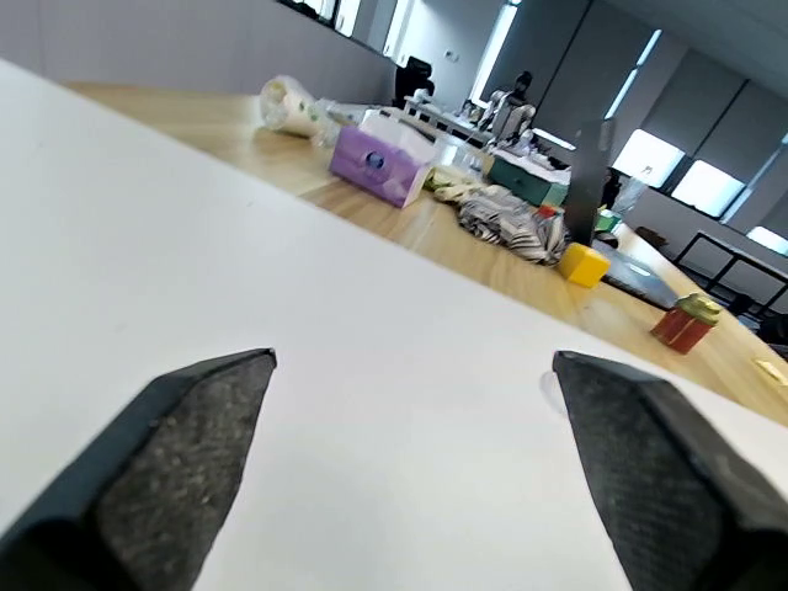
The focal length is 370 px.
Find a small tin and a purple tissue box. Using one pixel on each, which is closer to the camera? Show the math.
Small tin: pixel (693, 317), depth ~ 48.7 cm
Purple tissue box: pixel (371, 163), depth ~ 53.9 cm
Comparison: 48.7 < 53.9
Closer: small tin
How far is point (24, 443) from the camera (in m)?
0.13
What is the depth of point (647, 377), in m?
0.07
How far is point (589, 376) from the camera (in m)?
0.08
